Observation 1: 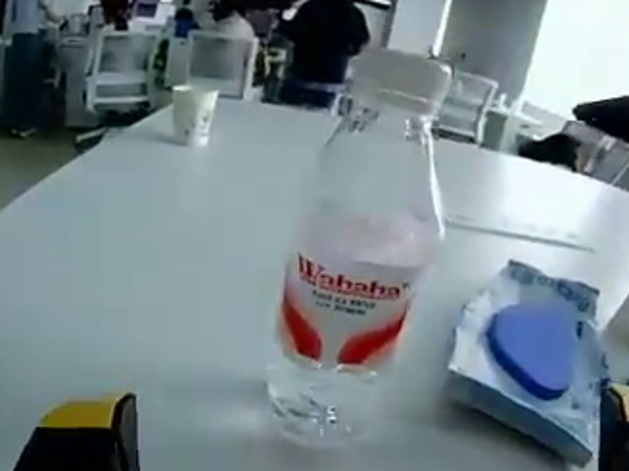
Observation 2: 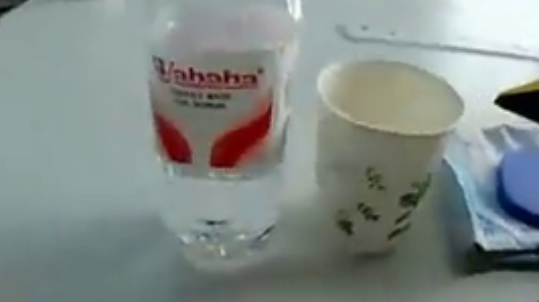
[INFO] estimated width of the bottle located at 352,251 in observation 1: 1.8 inches
